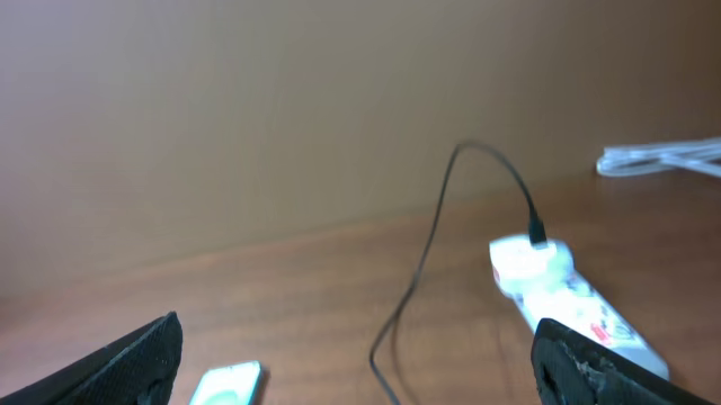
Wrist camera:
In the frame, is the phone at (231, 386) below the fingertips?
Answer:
yes
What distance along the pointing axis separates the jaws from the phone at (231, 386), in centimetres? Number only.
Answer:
17.8
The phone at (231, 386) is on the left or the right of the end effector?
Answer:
left
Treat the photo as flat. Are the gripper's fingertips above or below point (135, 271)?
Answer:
below
